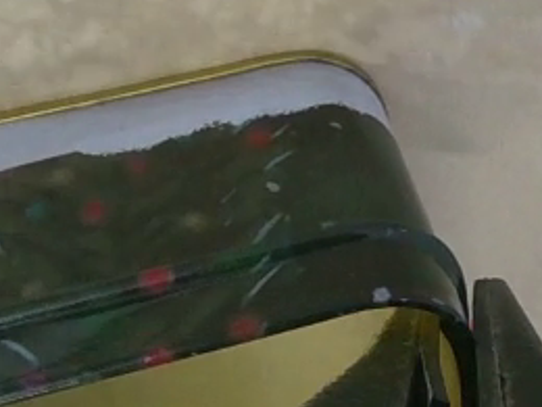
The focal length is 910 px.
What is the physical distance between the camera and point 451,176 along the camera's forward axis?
168mm

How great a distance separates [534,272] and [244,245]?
8.1 centimetres

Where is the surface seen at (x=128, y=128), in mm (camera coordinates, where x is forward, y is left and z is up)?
(147, 21, 12)

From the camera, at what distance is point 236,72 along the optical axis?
0.489ft

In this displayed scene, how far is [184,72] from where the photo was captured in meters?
0.15

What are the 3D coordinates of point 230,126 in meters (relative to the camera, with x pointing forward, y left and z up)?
(0.144, 0.006, 0.012)

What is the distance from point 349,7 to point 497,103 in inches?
1.35

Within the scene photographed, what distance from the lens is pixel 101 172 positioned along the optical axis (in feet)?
0.47

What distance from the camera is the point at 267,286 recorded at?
127mm

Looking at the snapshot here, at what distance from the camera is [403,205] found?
5.29 inches

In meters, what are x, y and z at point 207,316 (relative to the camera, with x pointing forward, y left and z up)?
(0.127, 0.008, -0.015)

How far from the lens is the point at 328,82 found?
0.15 m

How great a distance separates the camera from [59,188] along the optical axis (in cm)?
14.2

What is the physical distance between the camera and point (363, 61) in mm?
150

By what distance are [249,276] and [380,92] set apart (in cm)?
4.4
